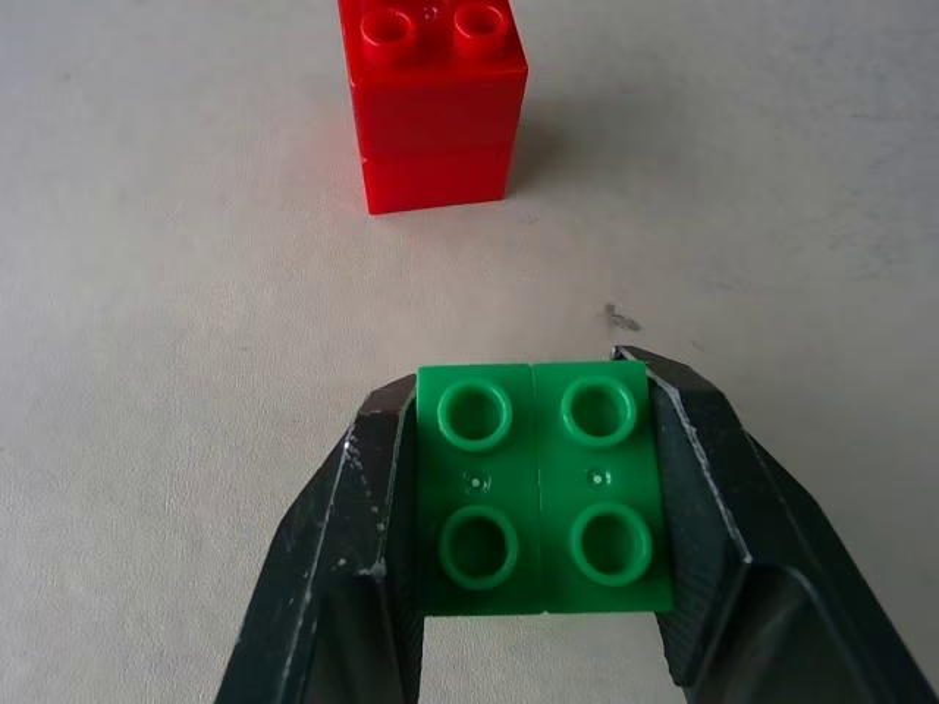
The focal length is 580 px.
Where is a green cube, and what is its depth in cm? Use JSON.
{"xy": [477, 468], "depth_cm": 7.8}
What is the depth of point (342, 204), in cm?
13.4
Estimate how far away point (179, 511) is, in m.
0.110
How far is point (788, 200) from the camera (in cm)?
14.0
